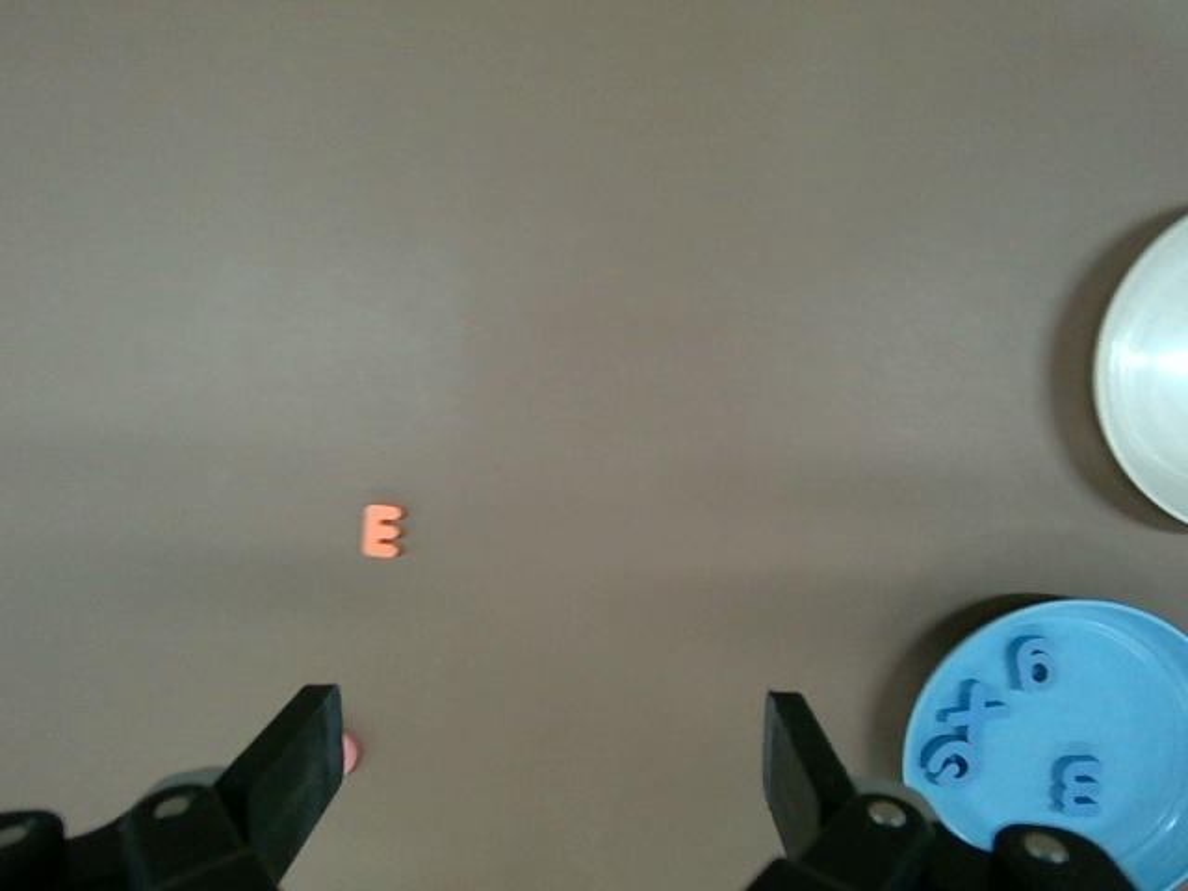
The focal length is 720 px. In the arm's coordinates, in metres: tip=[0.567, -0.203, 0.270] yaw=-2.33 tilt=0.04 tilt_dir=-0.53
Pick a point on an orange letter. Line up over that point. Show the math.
Orange letter: at (381, 529)
Spot straight below the gripper: (588, 533)
Gap right in the image ≈ -0.125 m
Gap up in the image ≈ 0.004 m
Image right, in the arm's axes = (cos(yaw), sin(yaw)) = (cos(-2.33), sin(-2.33)) = (-0.688, -0.725)
Image up, in the arm's axes = (-sin(yaw), cos(yaw)) = (0.725, -0.688)
Move = gap right · image right + gap up · image up = -0.125 · (-0.688, -0.725) + 0.004 · (0.725, -0.688) = (0.089, 0.088) m
Target = tip + move = (0.567, -0.203) + (0.089, 0.088) = (0.656, -0.115) m
Distance to move = √(0.089² + 0.088²) = 0.125 m
Already lined up (within 0.02 m)? 0.125 ≥ 0.02, so no
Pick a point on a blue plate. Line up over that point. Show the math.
Blue plate: at (1049, 723)
Spot straight below the gripper: (588, 533)
Gap right in the image ≈ 0.283 m
Gap up in the image ≈ -0.123 m
Image right, in the arm's axes = (cos(yaw), sin(yaw)) = (cos(-2.33), sin(-2.33)) = (-0.688, -0.725)
Image up, in the arm's axes = (-sin(yaw), cos(yaw)) = (0.725, -0.688)
Move = gap right · image right + gap up · image up = 0.283 · (-0.688, -0.725) + (-0.123) · (0.725, -0.688) = (-0.284, -0.121) m
Target = tip + move = (0.567, -0.203) + (-0.284, -0.121) = (0.283, -0.324) m
Distance to move = √((-0.284)² + (-0.121)²) = 0.309 m
Already lined up (within 0.02 m)? 0.309 ≥ 0.02, so no
